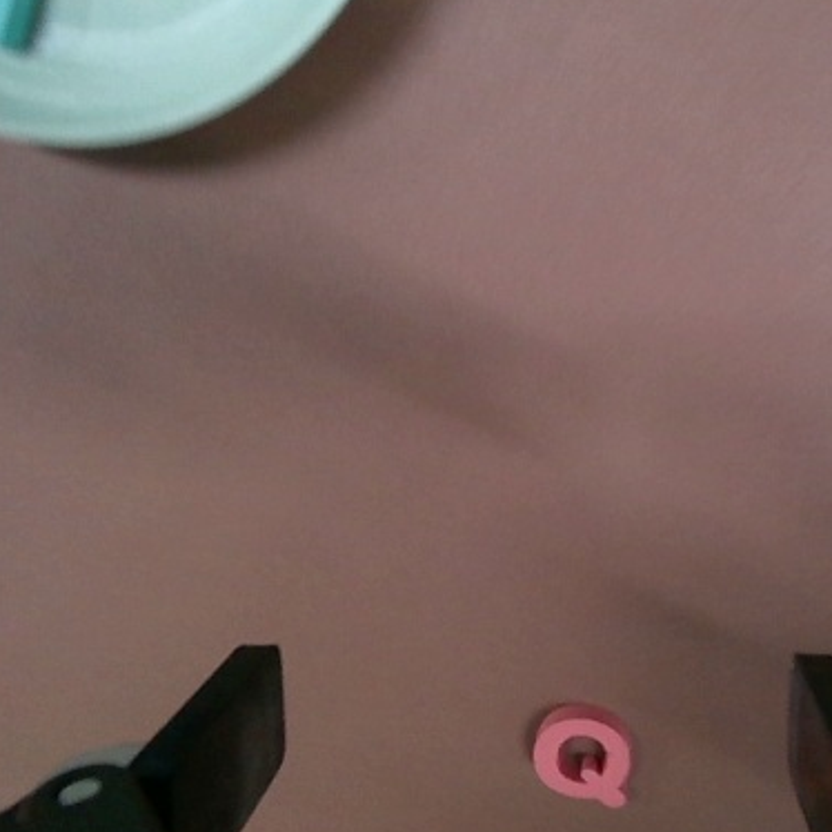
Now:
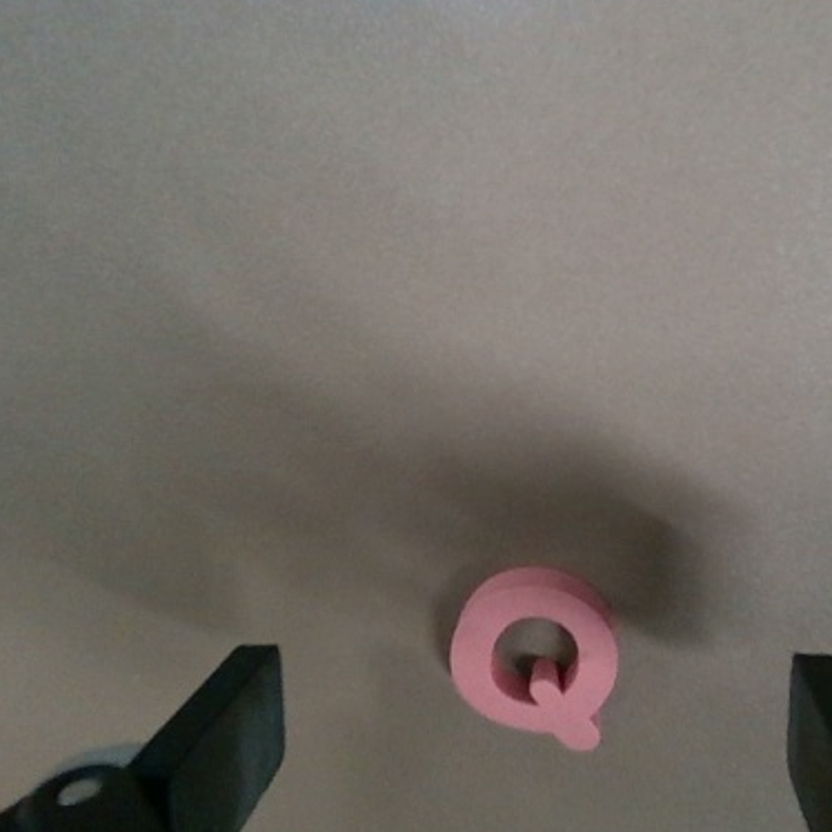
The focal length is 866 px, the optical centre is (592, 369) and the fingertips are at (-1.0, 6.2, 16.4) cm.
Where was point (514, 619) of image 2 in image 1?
[567, 737]
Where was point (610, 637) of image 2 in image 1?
[625, 743]
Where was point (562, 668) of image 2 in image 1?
[600, 761]
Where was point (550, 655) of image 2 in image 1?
[593, 753]
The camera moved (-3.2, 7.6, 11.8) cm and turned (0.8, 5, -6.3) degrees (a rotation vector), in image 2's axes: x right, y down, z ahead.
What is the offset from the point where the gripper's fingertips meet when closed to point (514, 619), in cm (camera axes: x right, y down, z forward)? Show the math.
Same point in image 1: (567, 737)
Lens distortion: small
With the camera's turn undone = (567, 737) rotated by (-0.8, -5, 6.3) degrees = (449, 745)
Disparity in y = 745 - 619 = 126 px
Pixels from centre = 745 - 369 = 376 px
Depth = (focal length * move down - pixels from centre * move ahead) / disparity = (866 * 7.6 - 376 * 11.8) / 126 = (6581.6 - 4436.8) / 126 = 2144.8 / 126 = 17.0 cm
Right of the camera = (x - centre x) * depth / focal length = (514 - 592) * 17.0 / 866 = -1.5 cm
Down from the camera = (y - centre y) * depth / focal length = (619 - 369) * 17.0 / 866 = 4.9 cm
From the fingertips = (right, down, depth) - fingertips = (-1.5, 4.9, 17.0) - (-1.0, 6.2, 16.4) = (-0.5, -1.3, 0.6) cm
Between the fingers? maybe
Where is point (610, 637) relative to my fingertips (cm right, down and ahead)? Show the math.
Same point in image 1: (625, 743)
Lens distortion: small
With the camera's turn undone = (625, 743) rotated by (-0.8, -5, 6.3) degrees = (507, 756)
Disparity in y = 756 - 637 = 119 px
Pixels from centre = 756 - 369 = 387 px
Depth = (focal length * move down - pixels from centre * move ahead) / disparity = (866 * 7.6 - 387 * 11.8) / 119 = (6581.6 - 4566.6) / 119 = 2015 / 119 = 16.9 cm
Right of the camera = (x - centre x) * depth / focal length = (610 - 592) * 16.9 / 866 = 0.4 cm
Down from the camera = (y - centre y) * depth / focal length = (637 - 369) * 16.9 / 866 = 5.2 cm
From the fingertips = (right, down, depth) - fingertips = (0.4, 5.2, 16.9) - (-1.0, 6.2, 16.4) = (1.4, -1.0, 0.5) cm
Between the fingers? maybe
